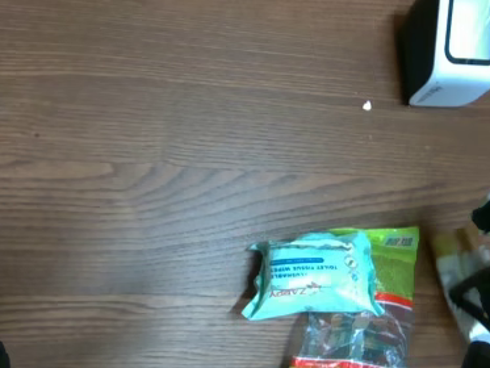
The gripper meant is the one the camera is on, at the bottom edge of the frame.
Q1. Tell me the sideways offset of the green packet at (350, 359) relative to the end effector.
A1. right 4.6 inches

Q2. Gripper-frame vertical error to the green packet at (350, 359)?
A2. down 9.1 inches

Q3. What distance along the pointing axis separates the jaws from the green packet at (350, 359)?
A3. about 9.2 inches

